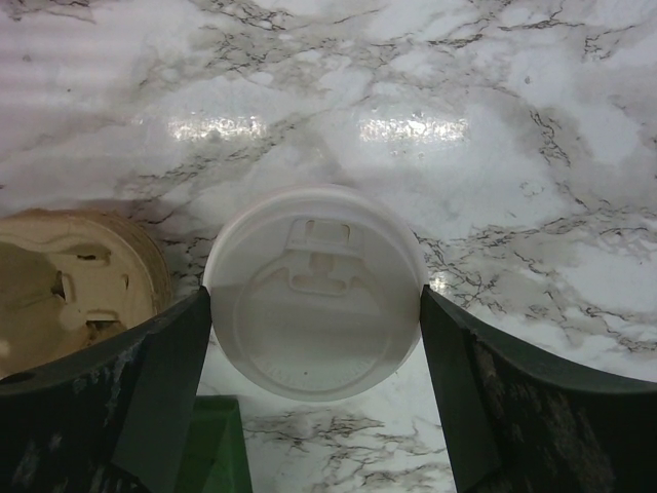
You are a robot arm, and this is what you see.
The depth at the takeout coffee is 0.149 meters.
